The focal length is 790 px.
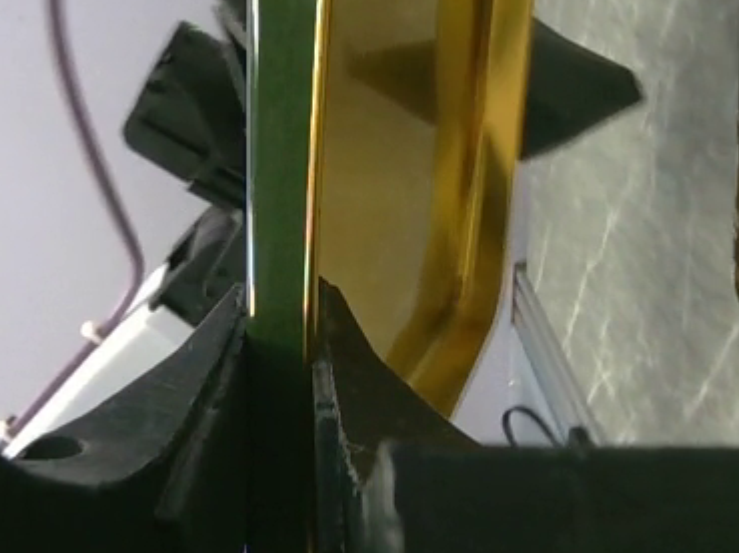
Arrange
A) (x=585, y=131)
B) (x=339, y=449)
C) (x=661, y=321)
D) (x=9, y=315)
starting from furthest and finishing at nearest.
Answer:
1. (x=9, y=315)
2. (x=661, y=321)
3. (x=585, y=131)
4. (x=339, y=449)

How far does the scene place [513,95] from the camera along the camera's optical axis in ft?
0.77

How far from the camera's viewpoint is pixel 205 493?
8.3 cm

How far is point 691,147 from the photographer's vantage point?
393mm

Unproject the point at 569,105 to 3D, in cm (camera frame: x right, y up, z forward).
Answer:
(7.6, 6.6, 30.1)

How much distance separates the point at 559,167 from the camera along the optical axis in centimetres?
61.8

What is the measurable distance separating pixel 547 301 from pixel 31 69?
18.98 inches

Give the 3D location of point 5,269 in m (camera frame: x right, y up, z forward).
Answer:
(-0.340, 0.006, 0.712)

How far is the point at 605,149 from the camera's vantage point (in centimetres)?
51.1

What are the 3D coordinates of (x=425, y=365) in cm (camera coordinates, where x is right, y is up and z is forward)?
(1.5, -2.5, 22.6)

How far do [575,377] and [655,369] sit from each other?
0.17 meters

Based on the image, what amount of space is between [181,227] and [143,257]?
4.9 cm

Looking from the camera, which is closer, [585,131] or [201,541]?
[201,541]

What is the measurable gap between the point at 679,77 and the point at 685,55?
0.040ft

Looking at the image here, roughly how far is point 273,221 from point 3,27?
0.59 meters

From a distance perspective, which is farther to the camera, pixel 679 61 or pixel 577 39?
pixel 577 39

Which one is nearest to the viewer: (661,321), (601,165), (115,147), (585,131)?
(585,131)

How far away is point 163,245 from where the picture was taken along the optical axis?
0.71 m

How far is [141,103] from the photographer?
1.235 ft

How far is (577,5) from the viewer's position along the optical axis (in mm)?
523

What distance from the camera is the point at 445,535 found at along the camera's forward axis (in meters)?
0.03

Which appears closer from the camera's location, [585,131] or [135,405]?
[135,405]
